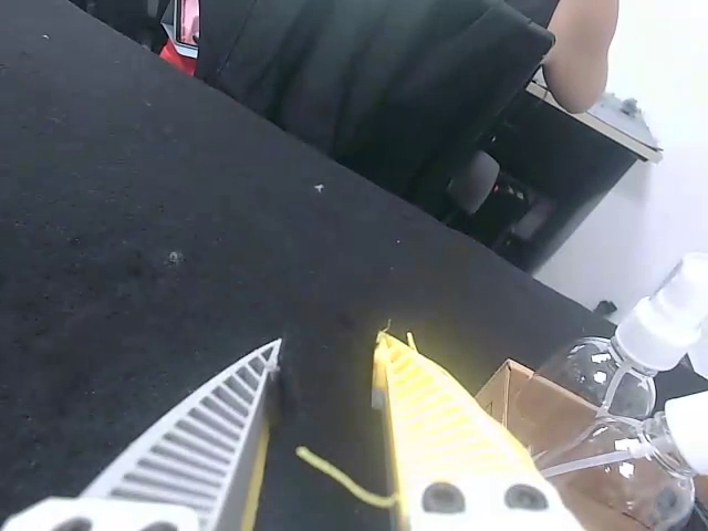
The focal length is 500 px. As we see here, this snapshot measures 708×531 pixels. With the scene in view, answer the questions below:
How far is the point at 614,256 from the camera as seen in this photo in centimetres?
134.6

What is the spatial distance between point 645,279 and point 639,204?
0.633ft

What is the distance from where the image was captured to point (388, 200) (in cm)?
42.2

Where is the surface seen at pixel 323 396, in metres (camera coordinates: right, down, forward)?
(-0.009, 0.068, 0.252)

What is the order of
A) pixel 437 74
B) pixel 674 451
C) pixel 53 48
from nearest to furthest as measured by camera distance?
pixel 674 451
pixel 53 48
pixel 437 74

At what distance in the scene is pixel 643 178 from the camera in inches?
49.85

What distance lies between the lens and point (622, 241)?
1.328 meters

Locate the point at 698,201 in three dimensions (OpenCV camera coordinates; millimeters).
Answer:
(844, -138, 1190)

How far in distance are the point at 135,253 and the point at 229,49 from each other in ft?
1.102

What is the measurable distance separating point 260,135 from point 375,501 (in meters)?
0.293

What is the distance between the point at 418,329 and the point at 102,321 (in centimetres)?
18.2

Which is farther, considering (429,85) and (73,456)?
(429,85)

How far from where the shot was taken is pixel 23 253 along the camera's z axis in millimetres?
240

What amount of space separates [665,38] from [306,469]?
4.494 feet

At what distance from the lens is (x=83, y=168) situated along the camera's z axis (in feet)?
0.979

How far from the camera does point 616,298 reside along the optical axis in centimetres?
135.7

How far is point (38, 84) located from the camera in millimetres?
339

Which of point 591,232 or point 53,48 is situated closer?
point 53,48

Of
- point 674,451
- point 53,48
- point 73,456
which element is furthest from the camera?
point 53,48

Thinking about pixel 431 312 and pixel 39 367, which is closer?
pixel 39 367

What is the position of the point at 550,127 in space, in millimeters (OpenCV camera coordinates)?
(438, -278, 1058)

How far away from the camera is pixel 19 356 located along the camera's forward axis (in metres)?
0.204

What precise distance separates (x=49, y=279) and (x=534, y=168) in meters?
1.070
